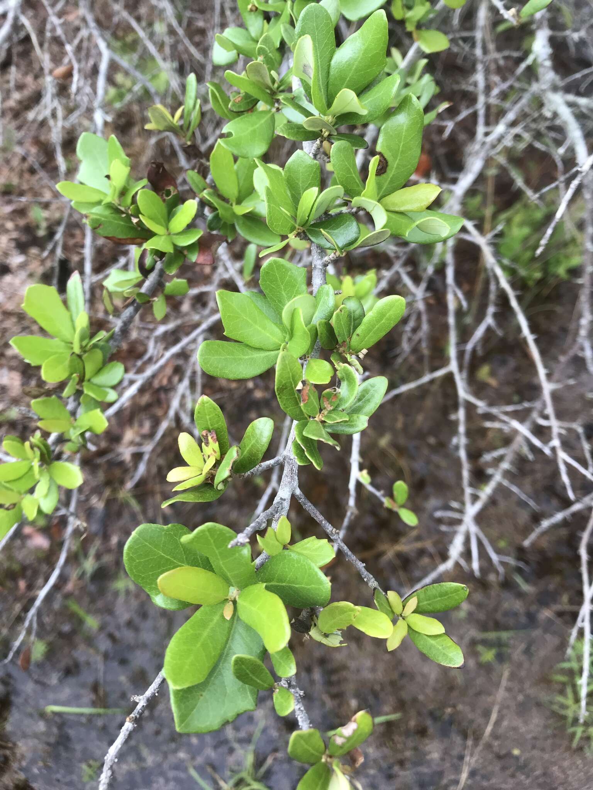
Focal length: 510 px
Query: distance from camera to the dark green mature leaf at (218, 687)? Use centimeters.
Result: 18.7 cm
